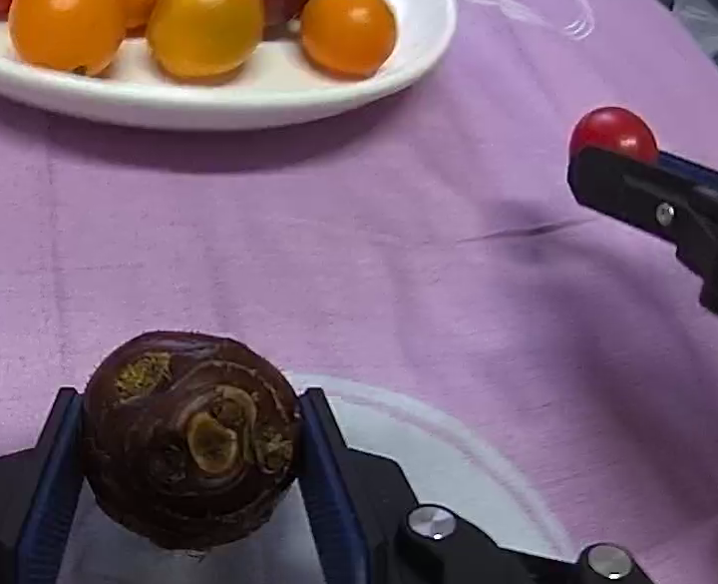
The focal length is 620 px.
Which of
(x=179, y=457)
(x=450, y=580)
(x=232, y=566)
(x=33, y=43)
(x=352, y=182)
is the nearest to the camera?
(x=450, y=580)

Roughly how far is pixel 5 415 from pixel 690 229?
17.2 centimetres

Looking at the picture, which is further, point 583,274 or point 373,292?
point 583,274

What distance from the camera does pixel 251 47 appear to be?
7.50 inches

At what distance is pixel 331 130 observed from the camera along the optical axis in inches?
8.56

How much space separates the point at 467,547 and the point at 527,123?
0.232 meters

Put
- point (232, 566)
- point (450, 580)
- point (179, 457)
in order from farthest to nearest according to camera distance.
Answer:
1. point (232, 566)
2. point (179, 457)
3. point (450, 580)

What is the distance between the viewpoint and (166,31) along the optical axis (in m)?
0.175

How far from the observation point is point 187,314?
157mm

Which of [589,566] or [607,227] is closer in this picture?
[589,566]

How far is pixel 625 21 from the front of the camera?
391mm

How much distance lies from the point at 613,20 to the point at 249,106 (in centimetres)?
34.2

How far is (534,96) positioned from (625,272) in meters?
0.099

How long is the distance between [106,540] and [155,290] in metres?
0.067

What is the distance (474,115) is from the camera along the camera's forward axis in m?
0.260

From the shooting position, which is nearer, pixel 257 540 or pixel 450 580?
pixel 450 580

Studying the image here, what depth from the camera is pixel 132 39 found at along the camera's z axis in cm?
19.7

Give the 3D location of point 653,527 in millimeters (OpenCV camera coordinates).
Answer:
(105, 78, 182)

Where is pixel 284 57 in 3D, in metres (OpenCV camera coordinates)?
(-0.025, -0.089, 0.221)

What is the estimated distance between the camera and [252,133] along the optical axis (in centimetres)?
20.1

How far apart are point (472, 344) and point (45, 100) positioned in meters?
0.146

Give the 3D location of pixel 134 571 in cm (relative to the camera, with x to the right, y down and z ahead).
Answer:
(-4.6, 6.3, 11.9)

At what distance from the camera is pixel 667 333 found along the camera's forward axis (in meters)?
0.236
